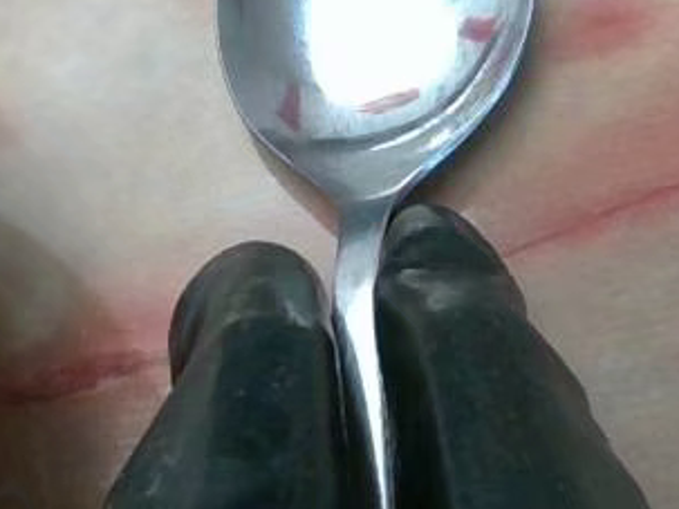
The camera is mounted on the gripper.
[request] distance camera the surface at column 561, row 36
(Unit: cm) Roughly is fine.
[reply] Around 11cm.
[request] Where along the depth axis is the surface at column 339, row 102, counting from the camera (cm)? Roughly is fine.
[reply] Close to 12cm.
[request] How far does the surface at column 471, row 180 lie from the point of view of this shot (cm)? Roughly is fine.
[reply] Approximately 11cm.
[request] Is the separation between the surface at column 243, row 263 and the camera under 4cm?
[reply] No.
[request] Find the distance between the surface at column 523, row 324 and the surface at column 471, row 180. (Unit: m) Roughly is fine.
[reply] It comes to 0.04m.
